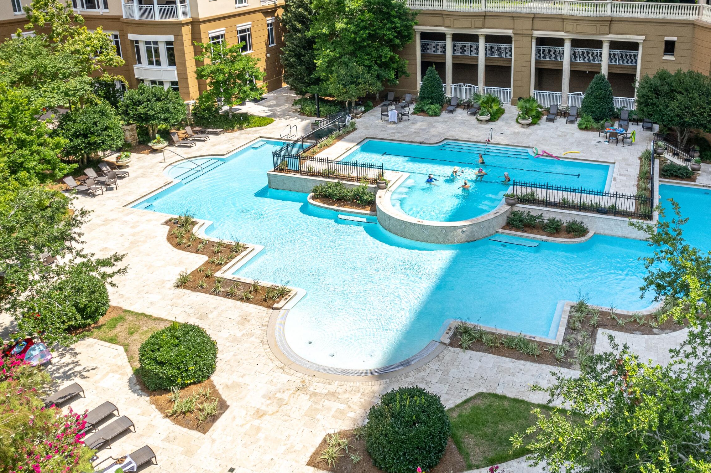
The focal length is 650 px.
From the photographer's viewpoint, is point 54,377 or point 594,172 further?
point 594,172

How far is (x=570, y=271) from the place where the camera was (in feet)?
82.4

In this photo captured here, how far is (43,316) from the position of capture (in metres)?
18.1

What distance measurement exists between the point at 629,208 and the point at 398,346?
1343 centimetres

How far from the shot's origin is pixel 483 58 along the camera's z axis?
144 ft

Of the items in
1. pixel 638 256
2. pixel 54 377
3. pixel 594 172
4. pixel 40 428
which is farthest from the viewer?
pixel 594 172

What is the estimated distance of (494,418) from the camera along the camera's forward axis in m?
17.5

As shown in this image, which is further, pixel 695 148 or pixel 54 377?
pixel 695 148

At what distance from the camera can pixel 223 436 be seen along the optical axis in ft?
58.1

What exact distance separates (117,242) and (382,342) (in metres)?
13.7

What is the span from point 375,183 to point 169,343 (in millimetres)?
15115

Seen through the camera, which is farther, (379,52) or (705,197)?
(379,52)

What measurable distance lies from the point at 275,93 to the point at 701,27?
29821 mm

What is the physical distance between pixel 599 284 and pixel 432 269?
6450 mm

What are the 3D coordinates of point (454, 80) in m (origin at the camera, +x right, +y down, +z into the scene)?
(7.50, -11.81, 48.44)

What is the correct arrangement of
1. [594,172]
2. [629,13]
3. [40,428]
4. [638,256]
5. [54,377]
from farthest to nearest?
[629,13] → [594,172] → [638,256] → [54,377] → [40,428]

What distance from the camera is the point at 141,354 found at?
63.8 ft

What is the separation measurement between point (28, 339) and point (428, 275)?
45.9 feet

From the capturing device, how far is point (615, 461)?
418 inches

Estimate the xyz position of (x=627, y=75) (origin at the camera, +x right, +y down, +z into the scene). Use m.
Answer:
(18.36, -10.88, 42.41)

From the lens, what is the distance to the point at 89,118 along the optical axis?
1352 inches

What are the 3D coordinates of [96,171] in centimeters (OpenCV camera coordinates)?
(-1392, -354, 3564)

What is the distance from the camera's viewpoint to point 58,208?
19.8m
